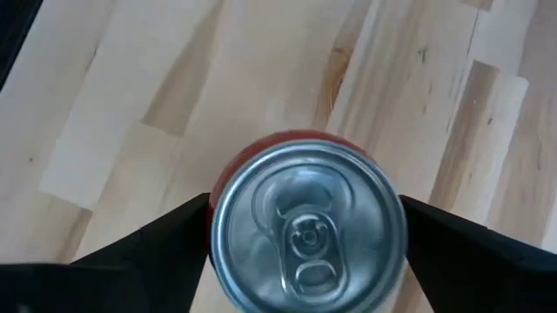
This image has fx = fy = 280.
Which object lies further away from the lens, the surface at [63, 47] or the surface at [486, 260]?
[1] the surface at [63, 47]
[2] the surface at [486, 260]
1
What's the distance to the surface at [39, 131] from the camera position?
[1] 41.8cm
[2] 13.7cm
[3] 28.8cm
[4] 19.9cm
4
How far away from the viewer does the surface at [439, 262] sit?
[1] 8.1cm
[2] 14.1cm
1
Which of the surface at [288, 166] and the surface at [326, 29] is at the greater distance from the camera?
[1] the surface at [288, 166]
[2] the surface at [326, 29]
2
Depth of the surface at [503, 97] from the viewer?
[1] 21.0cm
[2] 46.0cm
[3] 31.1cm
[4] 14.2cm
1
